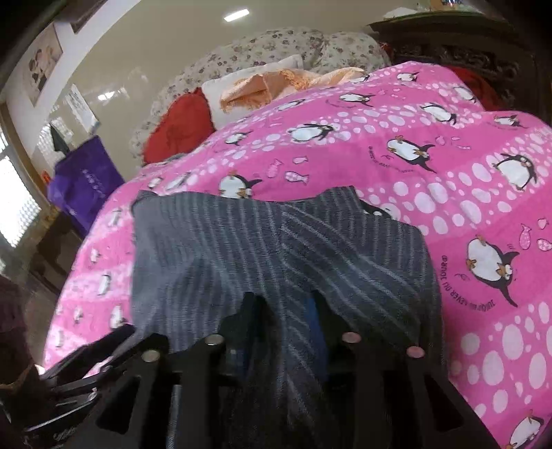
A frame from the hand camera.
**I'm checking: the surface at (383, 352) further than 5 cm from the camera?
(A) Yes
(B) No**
(A)

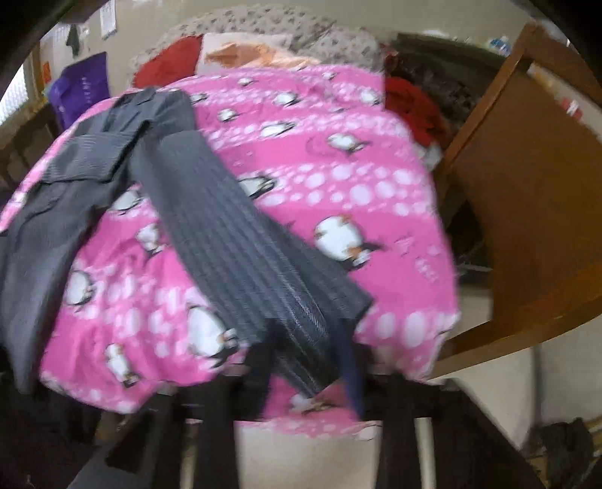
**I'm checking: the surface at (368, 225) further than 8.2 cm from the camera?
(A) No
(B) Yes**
(B)

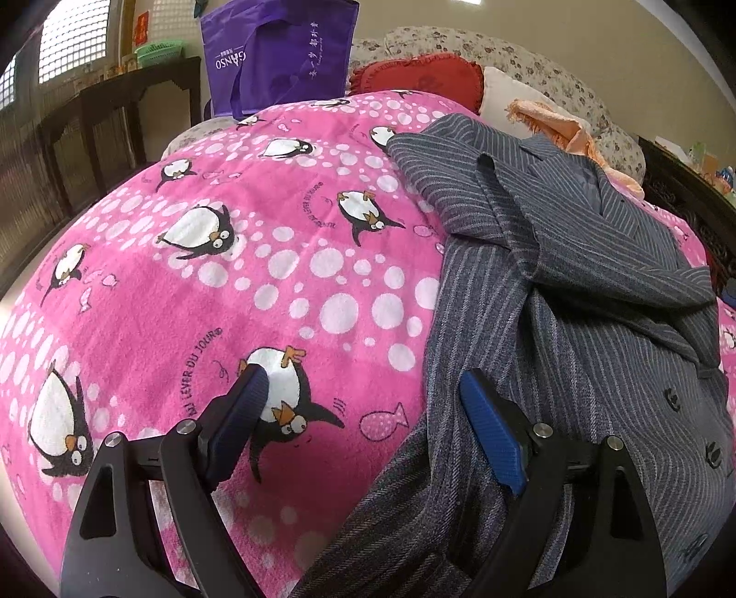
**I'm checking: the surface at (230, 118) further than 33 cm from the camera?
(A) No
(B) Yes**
(B)

